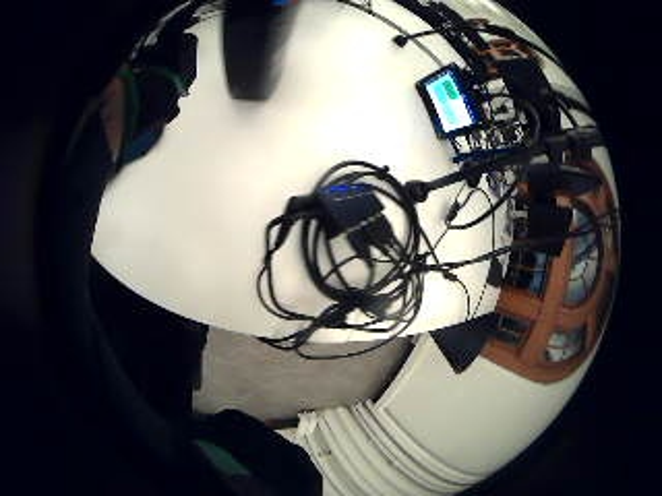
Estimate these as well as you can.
camera proximity pixel x=348, y=166 vs pixel x=234, y=189 ... Pixel x=234, y=189.
pixel x=433, y=184 distance from lens ... 0.183 m.
pixel x=340, y=116 depth ... 0.164 m.
camera range to pixel x=298, y=162 ... 0.155 m.
pixel x=197, y=282 distance from viewpoint ... 0.131 m.
depth to pixel x=396, y=122 ... 0.195 m.
